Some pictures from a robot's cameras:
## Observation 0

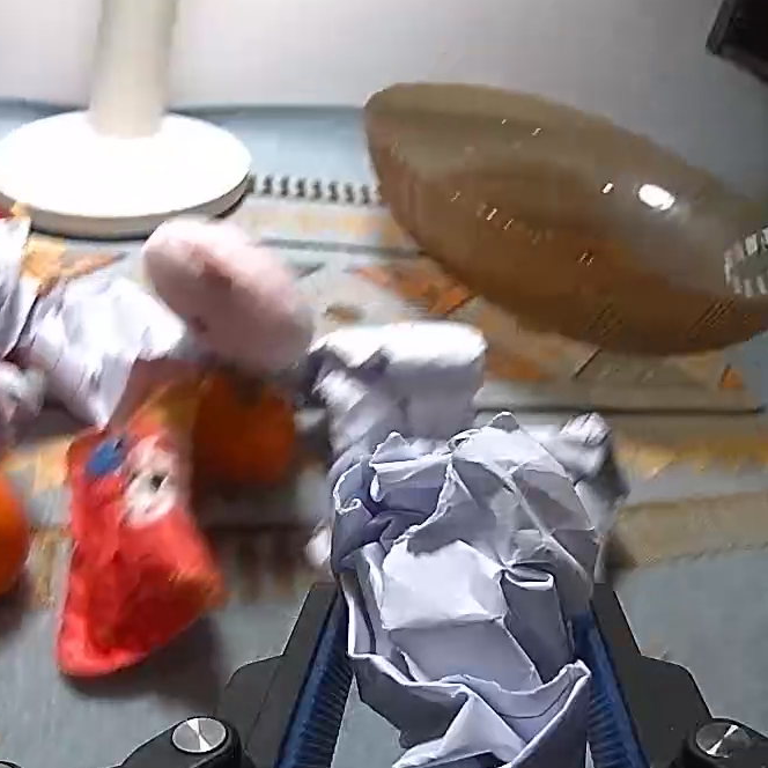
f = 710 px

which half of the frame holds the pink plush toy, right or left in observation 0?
left
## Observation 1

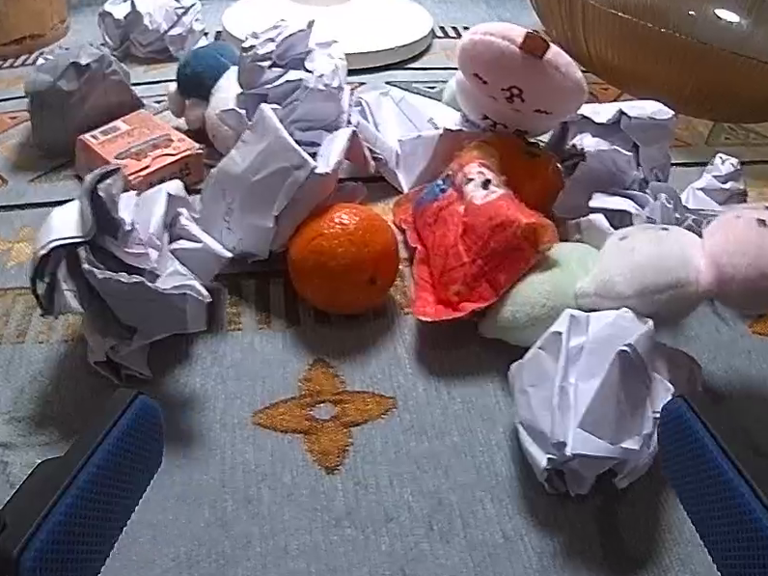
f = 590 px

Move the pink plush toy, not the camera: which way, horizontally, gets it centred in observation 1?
left
